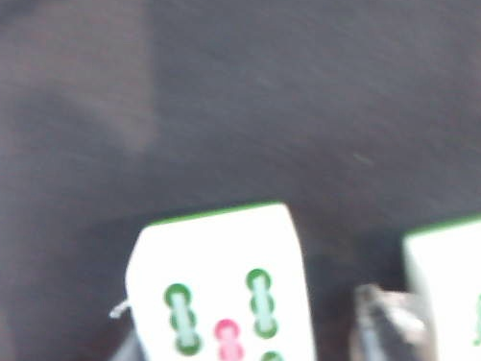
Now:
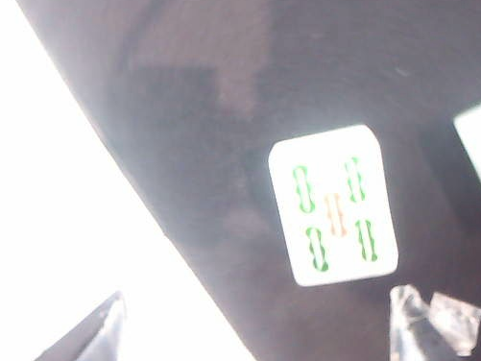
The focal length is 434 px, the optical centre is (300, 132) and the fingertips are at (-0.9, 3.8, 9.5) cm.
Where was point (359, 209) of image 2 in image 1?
[268, 346]
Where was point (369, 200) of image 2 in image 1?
[282, 335]
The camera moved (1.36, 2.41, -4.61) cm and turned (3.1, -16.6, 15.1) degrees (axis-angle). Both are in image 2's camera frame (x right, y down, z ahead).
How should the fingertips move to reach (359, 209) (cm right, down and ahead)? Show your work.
In image 1: (268, 346)
Lens distortion: small
Corrected for the turn = (268, 346) rotated by (-3.1, 16.6, -15.1) degrees = (460, 369)
Shift in y = 369 − 209 = 160 px
Pixels from centre = 369 − 132 = 237 px
Depth = (focal length × move down − pixels from centre × move ahead) / shift = (434 × 2.41 − 237 × (-4.61)) / 160 = (1045.94 − (-1092.57)) / 160 = 2138.51 / 160 = 13.4 cm
Right of the camera = (x − centre x) × depth / focal length = (359 − 300) × 13.4 / 434 = 1.8 cm
Down from the camera = (y − centre y) × depth / focal length = (209 − 132) × 13.4 / 434 = 2.4 cm
From the fingertips = (right, down, depth) − fingertips = (1.8, 2.4, 13.4) − (-0.9, 3.8, 9.5) = (2.7, -1.4, 3.9) cm
Between the fingers? no
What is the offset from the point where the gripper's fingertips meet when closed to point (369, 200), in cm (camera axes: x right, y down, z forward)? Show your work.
In image 1: (282, 335)
Lens distortion: small
Corrected for the turn = (282, 335) rotated by (-3.1, 16.6, -15.1) degrees = (472, 356)
Shift in y = 356 − 200 = 156 px
Pixels from centre = 356 − 132 = 224 px
Depth = (focal length × move down − pixels from centre × move ahead) / shift = (434 × 2.41 − 224 × (-4.61)) / 156 = (1045.94 − (-1032.64)) / 156 = 2078.58 / 156 = 13.3 cm
Right of the camera = (x − centre x) × depth / focal length = (369 − 300) × 13.3 / 434 = 2.1 cm
Down from the camera = (y − centre y) × depth / focal length = (200 − 132) × 13.3 / 434 = 2.1 cm
From the fingertips = (right, down, depth) − fingertips = (2.1, 2.1, 13.3) − (-0.9, 3.8, 9.5) = (3.0, -1.7, 3.8) cm
Between the fingers? no
